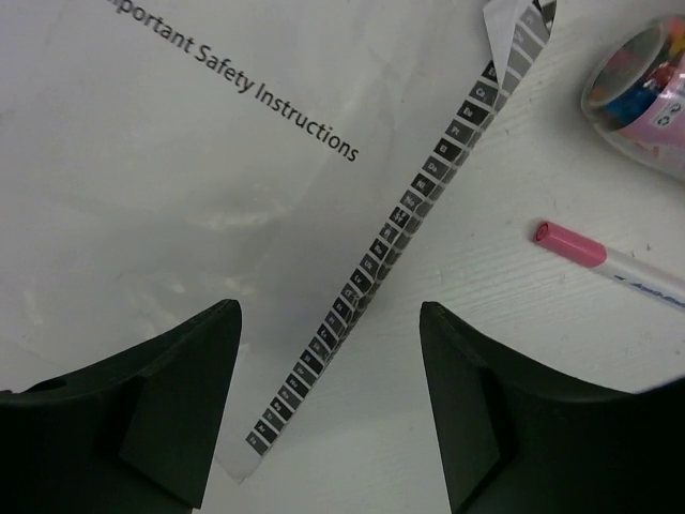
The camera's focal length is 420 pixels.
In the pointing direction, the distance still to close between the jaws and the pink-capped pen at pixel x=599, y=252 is 0.044m.
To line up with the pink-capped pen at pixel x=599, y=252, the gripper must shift right.
